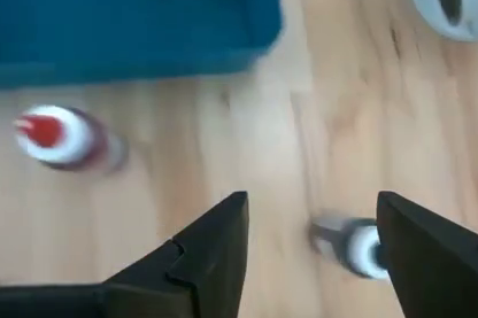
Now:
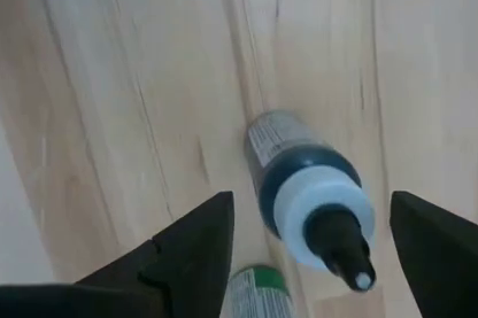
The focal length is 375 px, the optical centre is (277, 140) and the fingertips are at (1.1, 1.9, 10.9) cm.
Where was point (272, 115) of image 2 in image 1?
[331, 209]
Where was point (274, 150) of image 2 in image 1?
[340, 226]
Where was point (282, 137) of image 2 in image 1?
[343, 217]
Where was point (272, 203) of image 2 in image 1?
[346, 250]
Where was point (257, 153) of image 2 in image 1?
[328, 227]
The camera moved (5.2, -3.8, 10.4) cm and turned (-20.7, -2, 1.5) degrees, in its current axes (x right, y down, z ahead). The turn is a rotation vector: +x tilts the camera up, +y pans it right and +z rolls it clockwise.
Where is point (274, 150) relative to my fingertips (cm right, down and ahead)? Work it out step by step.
Same point in image 1: (340, 226)
Lens distortion: small
Corrected for the turn = (340, 226) rotated by (20.7, 2, -1.5) degrees = (353, 87)
Shift in x = 353 − 274 = 79 px
Pixels from centre = 353 − 277 = 76 px
Depth = (focal length × move right − pixels from centre × move ahead) ÷ shift = (375 × 5.2 − 76 × 10.4) ÷ 79 = (1950 − 790.4) ÷ 79 = 1159.6 ÷ 79 = 14.7 cm
Right of the camera = (x − centre x) × depth ÷ focal length = (274 − 277) × 14.7 ÷ 375 = -0.1 cm
Down from the camera = (y − centre y) × depth ÷ focal length = (150 − 140) × 14.7 ÷ 375 = 0.4 cm
Offset = (right, down, depth) − fingertips = (-0.1, 0.4, 14.7) − (1.1, 1.9, 10.9) = (-1.2, -1.5, 3.8) cm
Between the fingers? no
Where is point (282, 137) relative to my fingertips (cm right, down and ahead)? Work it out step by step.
Same point in image 1: (343, 217)
Lens distortion: small
Corrected for the turn = (343, 217) rotated by (20.7, 2, -1.5) degrees = (356, 78)
Shift in x = 356 − 282 = 74 px
Pixels from centre = 356 − 277 = 79 px
Depth = (focal length × move right − pixels from centre × move ahead) ÷ shift = (375 × 5.2 − 79 × 10.4) ÷ 74 = (1950 − 821.6) ÷ 74 = 1128.4 ÷ 74 = 15.2 cm
Right of the camera = (x − centre x) × depth ÷ focal length = (282 − 277) × 15.2 ÷ 375 = 0.2 cm
Down from the camera = (y − centre y) × depth ÷ focal length = (137 − 140) × 15.2 ÷ 375 = -0.1 cm
Offset = (right, down, depth) − fingertips = (0.2, -0.1, 15.2) − (1.1, 1.9, 10.9) = (-0.9, -2.0, 4.3) cm
Between the fingers? no
